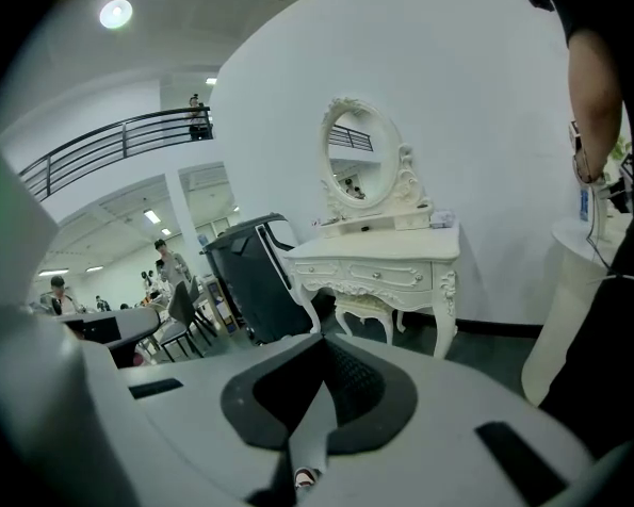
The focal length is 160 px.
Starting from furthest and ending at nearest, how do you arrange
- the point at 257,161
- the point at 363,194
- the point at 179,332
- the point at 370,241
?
the point at 257,161 → the point at 179,332 → the point at 363,194 → the point at 370,241

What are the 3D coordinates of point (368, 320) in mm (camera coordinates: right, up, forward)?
(427, -558, 1246)

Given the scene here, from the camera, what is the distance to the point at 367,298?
2.852ft

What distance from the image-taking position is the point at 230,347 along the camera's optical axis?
55.13 inches

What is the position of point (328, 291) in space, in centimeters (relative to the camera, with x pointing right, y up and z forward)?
(12.0, -38.9, 161.6)

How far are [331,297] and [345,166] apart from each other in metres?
1.226

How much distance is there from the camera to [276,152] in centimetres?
133.1

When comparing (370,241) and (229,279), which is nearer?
(370,241)

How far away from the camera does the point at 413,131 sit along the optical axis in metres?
0.606

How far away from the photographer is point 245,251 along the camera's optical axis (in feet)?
3.543

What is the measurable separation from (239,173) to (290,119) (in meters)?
1.286

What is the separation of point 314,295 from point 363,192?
95.9cm

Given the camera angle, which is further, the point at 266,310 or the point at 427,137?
the point at 266,310

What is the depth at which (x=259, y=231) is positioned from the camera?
1.153 m

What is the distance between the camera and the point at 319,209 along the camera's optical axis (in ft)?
4.052

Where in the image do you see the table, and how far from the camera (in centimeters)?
[383, 252], 56.8 centimeters

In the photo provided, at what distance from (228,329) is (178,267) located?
1.447 m

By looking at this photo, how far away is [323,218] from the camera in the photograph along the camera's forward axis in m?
1.236

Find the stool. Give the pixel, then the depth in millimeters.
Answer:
(367,307), 829 millimeters
